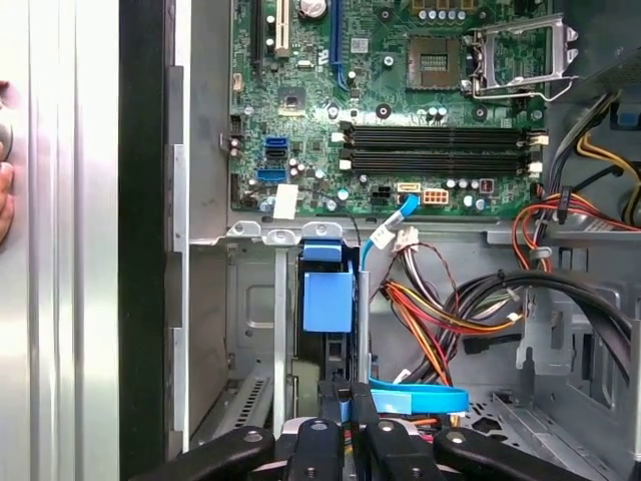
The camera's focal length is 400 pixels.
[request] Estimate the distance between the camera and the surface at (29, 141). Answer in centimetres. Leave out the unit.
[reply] 33.4
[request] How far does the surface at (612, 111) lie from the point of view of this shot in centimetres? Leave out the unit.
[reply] 31.0
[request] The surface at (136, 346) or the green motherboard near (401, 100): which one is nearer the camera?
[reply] surface at (136, 346)
